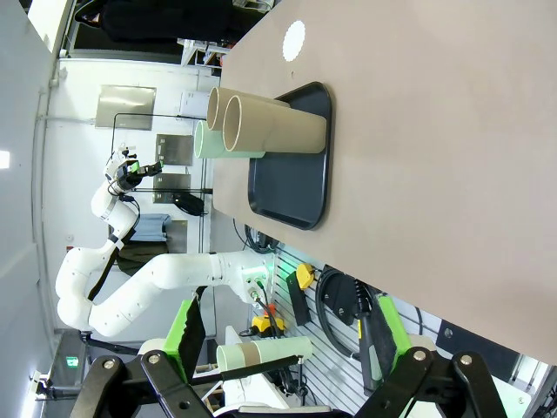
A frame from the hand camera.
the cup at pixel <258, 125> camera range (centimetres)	44.0
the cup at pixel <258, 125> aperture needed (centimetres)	7.4
